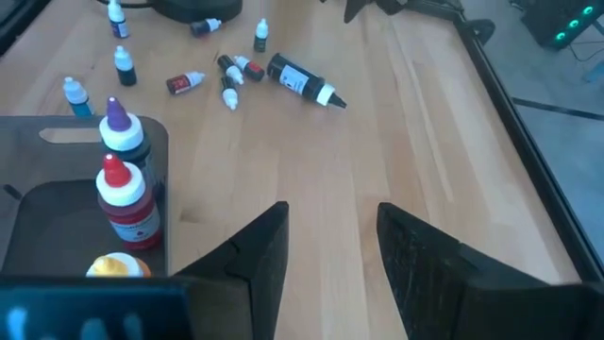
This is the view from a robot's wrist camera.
lateral gap from the jaws to the tray at (57, 179) (centimeters; positive means right): -24.1
the tray at (57, 179) forward distance from tips along the approach axis (centimeters): 16.8
